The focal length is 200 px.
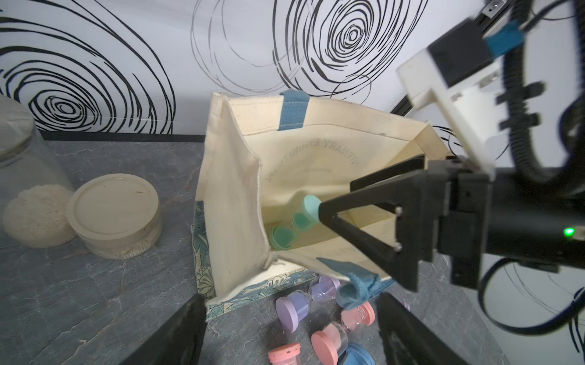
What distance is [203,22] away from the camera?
0.30 metres

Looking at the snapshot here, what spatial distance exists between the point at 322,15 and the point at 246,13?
0.437 ft

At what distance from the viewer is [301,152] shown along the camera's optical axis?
0.26 meters

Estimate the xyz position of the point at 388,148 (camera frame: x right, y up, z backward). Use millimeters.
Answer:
(156, 53, -324)

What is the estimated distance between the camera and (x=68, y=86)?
11.75 inches

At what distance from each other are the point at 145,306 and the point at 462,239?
323mm

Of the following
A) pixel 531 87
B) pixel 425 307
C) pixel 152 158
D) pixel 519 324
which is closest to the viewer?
pixel 531 87

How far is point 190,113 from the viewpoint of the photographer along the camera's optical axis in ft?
1.33

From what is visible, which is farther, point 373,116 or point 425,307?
point 425,307

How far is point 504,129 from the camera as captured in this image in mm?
131

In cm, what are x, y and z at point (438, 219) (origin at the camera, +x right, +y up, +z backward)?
(8.7, -2.0, -12.0)

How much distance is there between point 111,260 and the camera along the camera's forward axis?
258 mm

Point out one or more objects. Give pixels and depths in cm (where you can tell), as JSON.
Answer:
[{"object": "teal hourglass", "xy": [297, 221]}, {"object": "purple hourglass", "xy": [294, 308], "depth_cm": 28.1}]

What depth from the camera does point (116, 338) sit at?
0.23m

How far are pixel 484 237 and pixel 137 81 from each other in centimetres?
45.2

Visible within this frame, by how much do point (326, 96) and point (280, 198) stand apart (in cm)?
31.5

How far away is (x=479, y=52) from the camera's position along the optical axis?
0.12 m

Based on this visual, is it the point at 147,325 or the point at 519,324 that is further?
the point at 519,324
